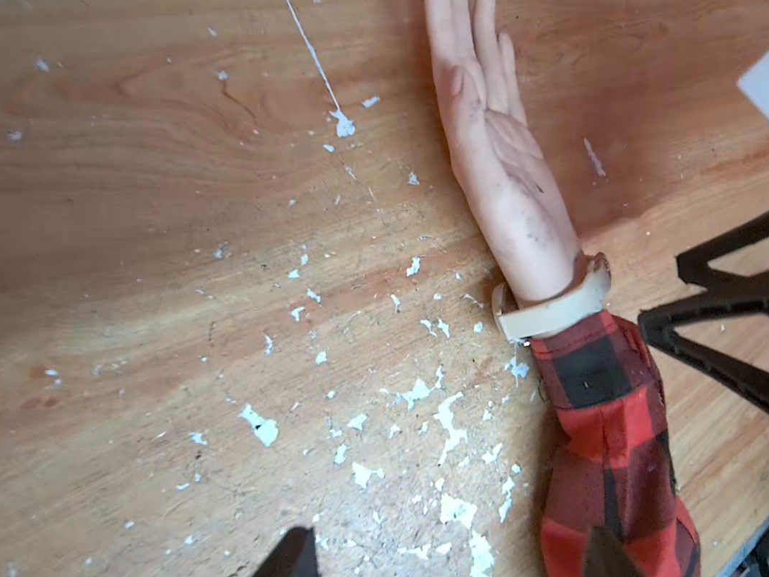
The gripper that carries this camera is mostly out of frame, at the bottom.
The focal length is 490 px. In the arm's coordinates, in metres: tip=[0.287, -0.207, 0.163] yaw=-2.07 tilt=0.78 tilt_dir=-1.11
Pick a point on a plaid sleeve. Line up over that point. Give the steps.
Plaid sleeve: pixel (613, 485)
Where the gripper would land: (291, 437)
Gap right in the image ≈ 0.154 m
Gap up in the image ≈ -0.029 m
Image right, in the arm's axes = (cos(yaw), sin(yaw)) = (cos(-2.07), sin(-2.07)) = (-0.479, -0.878)
Image up, in the arm's axes = (-sin(yaw), cos(yaw)) = (0.878, -0.479)
Move = gap right × image right + gap up × image up = 0.154 × (-0.479, -0.878) + (-0.029) × (0.878, -0.479) = (-0.099, -0.121) m
Goal = tip + move = (0.287, -0.207) + (-0.099, -0.121) = (0.188, -0.328) m
Length of the move = √((-0.099)² + (-0.121)²) = 0.156 m
Already lined up (within 0.02 m)? 0.156 ≥ 0.02, so no
